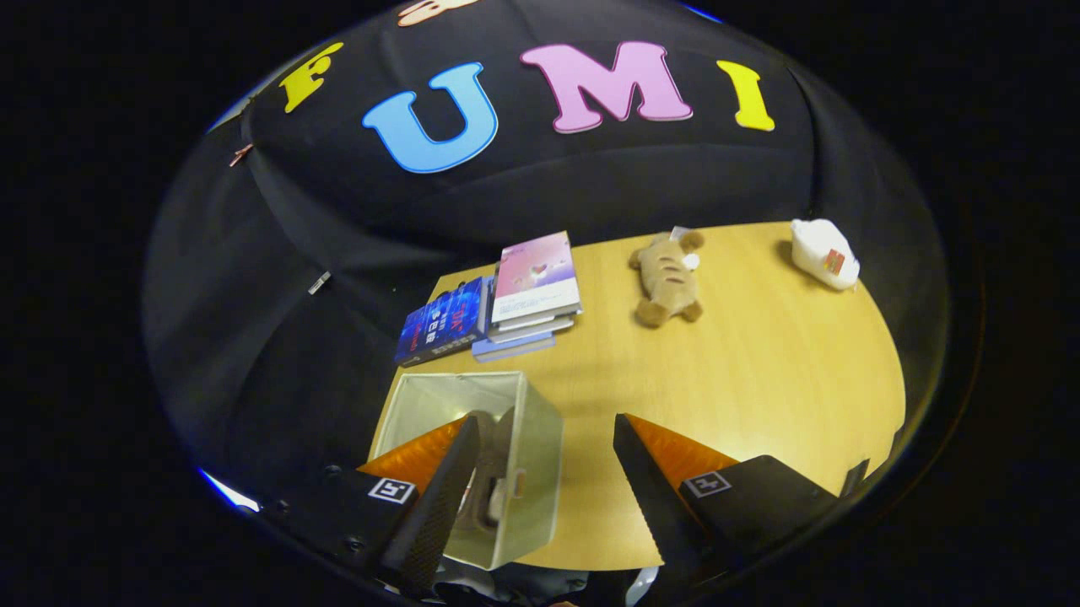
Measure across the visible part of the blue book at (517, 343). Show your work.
Physical span ≈ 17.0 cm
Endpoints: (472, 353), (554, 336)
Span in pixels = √((554 − 472)² + (353 − 336)²) = 84 px
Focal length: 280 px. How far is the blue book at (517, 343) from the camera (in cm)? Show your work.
Depth = focal length × physical span / span in pixels = 280 × 17.0 / 84 = 56.7 cm
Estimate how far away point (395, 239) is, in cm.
79.2
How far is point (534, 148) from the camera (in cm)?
54.6
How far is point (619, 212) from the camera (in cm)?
68.4
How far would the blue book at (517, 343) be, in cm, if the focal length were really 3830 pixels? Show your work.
Depth = focal length × physical span / span in pixels = 3830 × 17.0 / 84 = 775.1 cm
